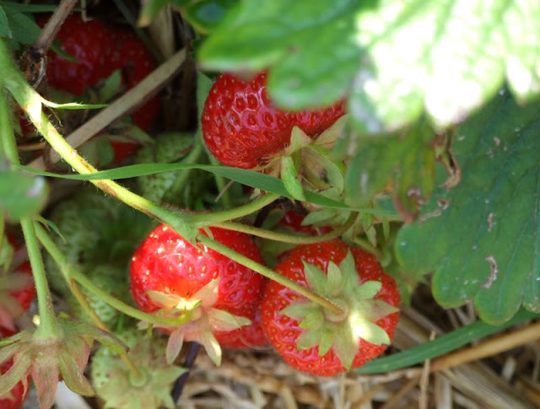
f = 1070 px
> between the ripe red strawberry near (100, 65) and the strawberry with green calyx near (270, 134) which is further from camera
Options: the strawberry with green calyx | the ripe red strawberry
the ripe red strawberry
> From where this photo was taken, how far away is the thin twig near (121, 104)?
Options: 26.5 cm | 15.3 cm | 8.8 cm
26.5 cm
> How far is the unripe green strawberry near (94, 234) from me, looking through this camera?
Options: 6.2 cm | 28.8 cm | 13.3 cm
28.8 cm
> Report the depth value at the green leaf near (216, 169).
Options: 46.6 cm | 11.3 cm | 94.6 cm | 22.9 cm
22.9 cm
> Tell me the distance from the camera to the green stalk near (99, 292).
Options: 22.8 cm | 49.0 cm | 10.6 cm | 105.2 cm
22.8 cm
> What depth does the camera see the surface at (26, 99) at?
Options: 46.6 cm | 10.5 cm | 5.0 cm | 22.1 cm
22.1 cm
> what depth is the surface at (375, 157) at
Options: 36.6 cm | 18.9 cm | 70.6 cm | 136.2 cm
18.9 cm
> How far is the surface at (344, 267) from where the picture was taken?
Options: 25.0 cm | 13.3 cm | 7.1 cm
25.0 cm
